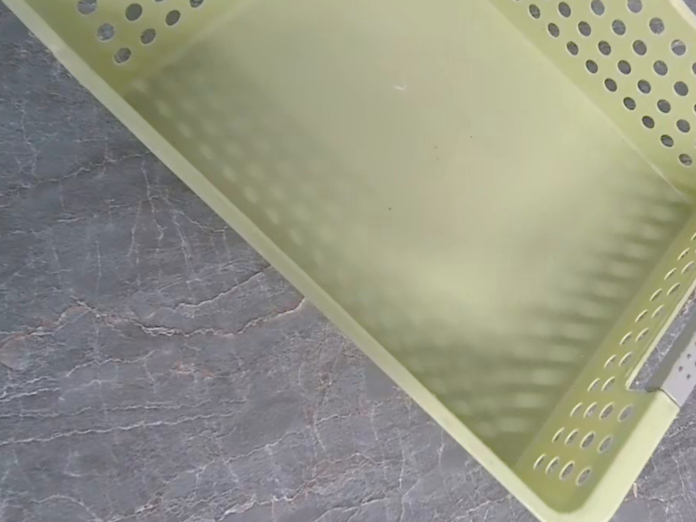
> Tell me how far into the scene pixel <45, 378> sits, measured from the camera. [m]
0.278
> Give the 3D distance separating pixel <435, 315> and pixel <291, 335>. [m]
0.071
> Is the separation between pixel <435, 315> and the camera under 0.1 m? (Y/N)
N
